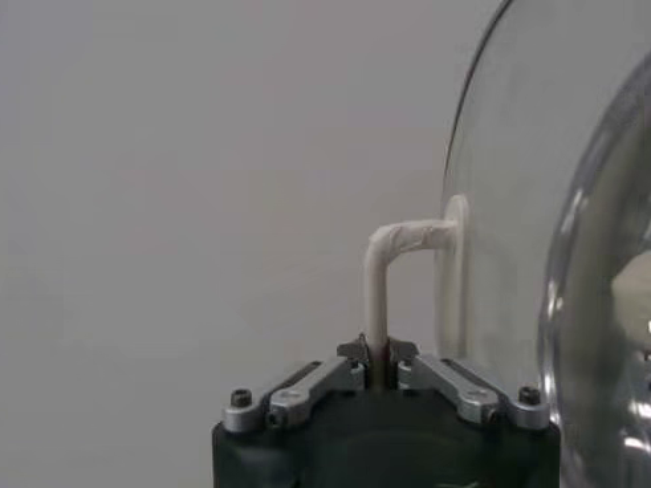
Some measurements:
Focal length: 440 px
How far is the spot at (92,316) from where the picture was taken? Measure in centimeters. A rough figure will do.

54

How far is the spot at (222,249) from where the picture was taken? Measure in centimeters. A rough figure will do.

55

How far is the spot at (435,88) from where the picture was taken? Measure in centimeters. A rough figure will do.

55

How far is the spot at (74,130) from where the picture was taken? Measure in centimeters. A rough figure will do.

55

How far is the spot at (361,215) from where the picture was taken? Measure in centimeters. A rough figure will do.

54

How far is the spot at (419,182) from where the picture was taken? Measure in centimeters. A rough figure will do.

54

